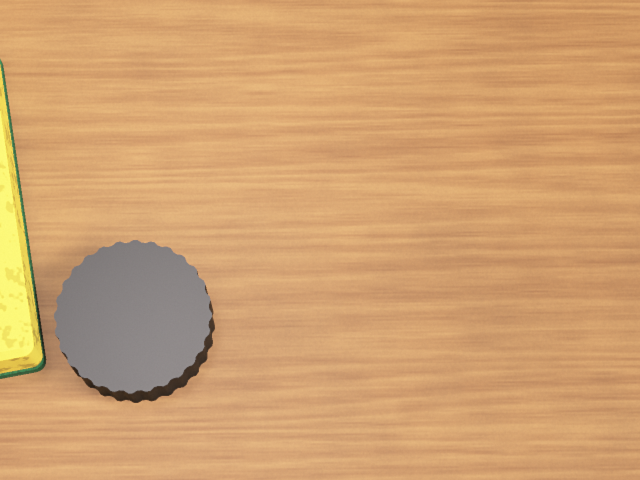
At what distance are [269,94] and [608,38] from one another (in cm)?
11.2

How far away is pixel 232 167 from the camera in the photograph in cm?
48.5

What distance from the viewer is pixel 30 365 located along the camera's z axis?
1.495 ft

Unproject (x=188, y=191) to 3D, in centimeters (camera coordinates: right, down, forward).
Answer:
(-4.1, -1.5, 48.3)

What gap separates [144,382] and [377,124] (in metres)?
0.112

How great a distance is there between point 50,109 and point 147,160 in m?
0.036

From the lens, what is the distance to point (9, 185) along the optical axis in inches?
18.06

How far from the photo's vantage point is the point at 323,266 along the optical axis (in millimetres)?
476

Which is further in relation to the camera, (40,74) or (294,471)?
(40,74)

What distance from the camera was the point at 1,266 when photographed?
45.0 cm

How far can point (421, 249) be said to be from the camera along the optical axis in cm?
47.8

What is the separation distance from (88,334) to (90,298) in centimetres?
1.1

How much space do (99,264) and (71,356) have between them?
29mm

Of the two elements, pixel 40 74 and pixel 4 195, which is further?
pixel 40 74

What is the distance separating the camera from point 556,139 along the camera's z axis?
19.23 inches

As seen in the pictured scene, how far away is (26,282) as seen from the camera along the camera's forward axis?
454mm

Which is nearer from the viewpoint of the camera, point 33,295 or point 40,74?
point 33,295

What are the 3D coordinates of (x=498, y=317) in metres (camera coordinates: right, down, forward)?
(0.055, 0.024, 0.471)

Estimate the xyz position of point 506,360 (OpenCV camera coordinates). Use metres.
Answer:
(0.057, 0.037, 0.467)

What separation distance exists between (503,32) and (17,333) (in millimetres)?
183

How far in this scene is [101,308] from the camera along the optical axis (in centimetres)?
45.6
